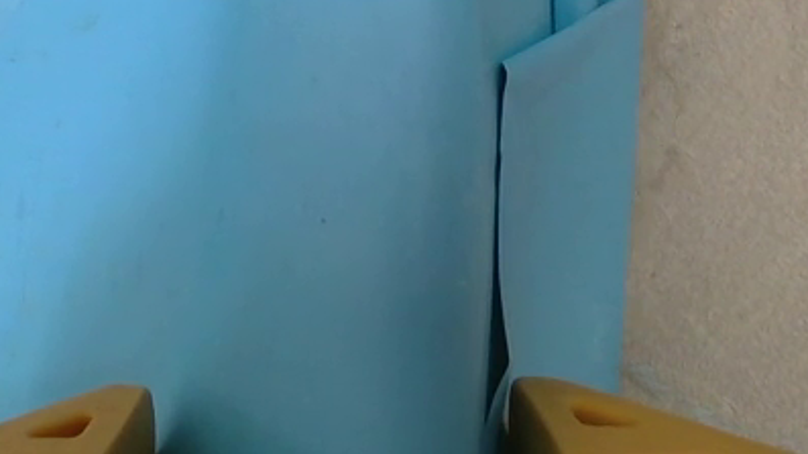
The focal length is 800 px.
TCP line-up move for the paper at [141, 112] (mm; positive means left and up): +27, +24
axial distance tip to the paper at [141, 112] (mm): 34
